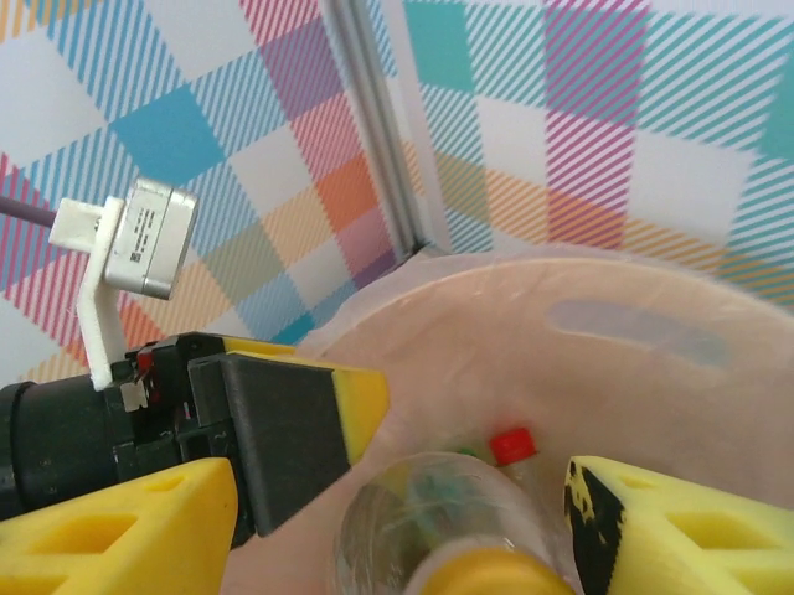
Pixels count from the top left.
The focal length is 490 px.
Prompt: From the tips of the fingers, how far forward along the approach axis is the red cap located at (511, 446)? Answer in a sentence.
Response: It's 19.0cm.

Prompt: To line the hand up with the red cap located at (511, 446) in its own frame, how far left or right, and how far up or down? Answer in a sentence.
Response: Move the gripper 8.1cm right and 16.8cm down.

